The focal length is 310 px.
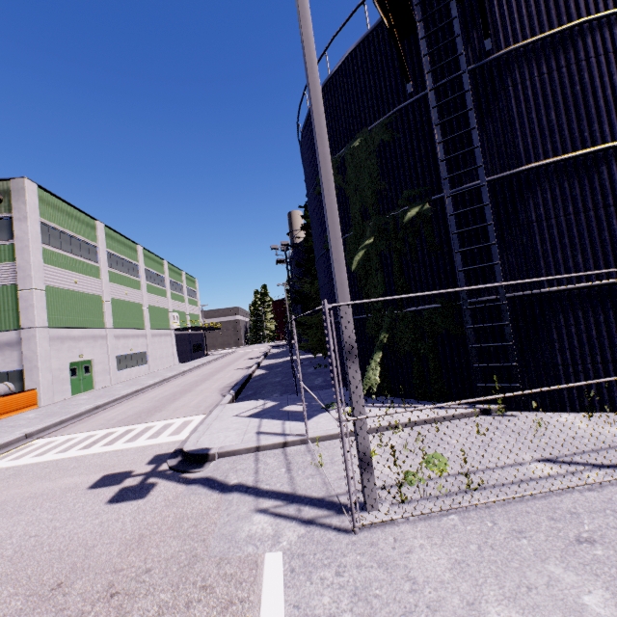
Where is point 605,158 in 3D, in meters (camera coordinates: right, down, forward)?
(6.89, -3.47, 7.14)

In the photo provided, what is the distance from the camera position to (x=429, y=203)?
9055 millimetres

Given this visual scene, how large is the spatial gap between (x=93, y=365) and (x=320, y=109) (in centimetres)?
2858

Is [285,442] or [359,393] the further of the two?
[285,442]

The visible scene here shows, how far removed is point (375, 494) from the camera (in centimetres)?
443

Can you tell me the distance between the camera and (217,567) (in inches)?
158

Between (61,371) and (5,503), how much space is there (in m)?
18.6

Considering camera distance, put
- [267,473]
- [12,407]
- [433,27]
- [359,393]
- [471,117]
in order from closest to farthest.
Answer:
1. [359,393]
2. [267,473]
3. [471,117]
4. [433,27]
5. [12,407]

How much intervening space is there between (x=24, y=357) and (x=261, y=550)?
23.3 meters

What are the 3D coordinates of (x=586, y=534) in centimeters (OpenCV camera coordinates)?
(325, 264, 360)

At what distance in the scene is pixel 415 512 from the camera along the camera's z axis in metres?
4.22

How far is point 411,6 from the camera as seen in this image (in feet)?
30.1

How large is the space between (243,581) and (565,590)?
3387mm

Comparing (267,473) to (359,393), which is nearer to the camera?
(359,393)

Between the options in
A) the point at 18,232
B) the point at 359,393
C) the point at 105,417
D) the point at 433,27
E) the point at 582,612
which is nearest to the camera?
the point at 582,612

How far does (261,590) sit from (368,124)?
39.1ft

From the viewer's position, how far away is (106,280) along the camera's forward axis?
28578mm

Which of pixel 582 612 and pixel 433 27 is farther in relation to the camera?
pixel 433 27

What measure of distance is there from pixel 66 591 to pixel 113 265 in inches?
1275

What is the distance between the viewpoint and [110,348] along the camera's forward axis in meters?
27.8

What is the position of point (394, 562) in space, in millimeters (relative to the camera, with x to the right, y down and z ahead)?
(1000, 2945, 3576)

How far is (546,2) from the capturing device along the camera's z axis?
7602 millimetres

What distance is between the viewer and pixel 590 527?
3.70 m
